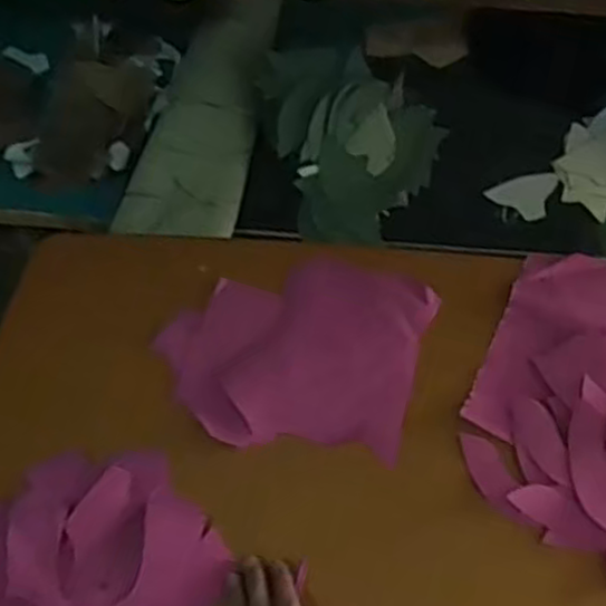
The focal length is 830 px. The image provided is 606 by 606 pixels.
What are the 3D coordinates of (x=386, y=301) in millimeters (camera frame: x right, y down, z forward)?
(78, -1, 757)

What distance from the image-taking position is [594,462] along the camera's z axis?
66.9 centimetres

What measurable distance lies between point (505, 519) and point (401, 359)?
16.6 cm

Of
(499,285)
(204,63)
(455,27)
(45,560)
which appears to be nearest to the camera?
(45,560)

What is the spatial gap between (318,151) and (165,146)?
163 mm

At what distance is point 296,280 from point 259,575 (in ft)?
0.872

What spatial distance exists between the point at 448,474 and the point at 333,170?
376mm

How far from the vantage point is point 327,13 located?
101.7cm

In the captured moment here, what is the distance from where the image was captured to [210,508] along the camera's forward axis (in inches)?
27.68

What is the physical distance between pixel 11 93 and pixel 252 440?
60.0 cm

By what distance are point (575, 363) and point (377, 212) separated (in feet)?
0.961

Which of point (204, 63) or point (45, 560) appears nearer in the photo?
point (45, 560)

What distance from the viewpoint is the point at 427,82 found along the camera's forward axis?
1.009 m

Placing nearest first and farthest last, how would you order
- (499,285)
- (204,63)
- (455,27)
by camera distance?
1. (499,285)
2. (204,63)
3. (455,27)

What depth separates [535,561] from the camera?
0.647 m

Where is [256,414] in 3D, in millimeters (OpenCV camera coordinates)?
(-39, 98, 733)

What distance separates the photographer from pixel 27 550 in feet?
2.268

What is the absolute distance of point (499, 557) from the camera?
65.3 cm

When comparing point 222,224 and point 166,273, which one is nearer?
point 166,273

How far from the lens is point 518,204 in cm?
89.3

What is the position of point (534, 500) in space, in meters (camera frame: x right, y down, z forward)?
(0.190, 0.163, 0.656)

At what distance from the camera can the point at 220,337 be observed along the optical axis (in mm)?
763

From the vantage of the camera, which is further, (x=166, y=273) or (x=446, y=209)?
(x=446, y=209)
